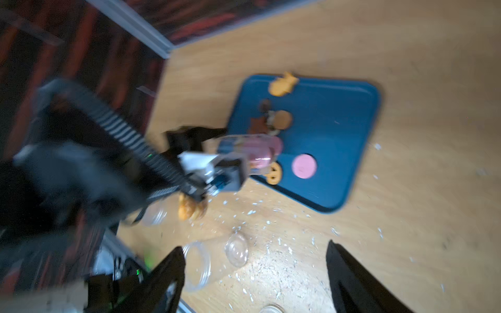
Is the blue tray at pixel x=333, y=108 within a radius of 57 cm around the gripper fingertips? Yes
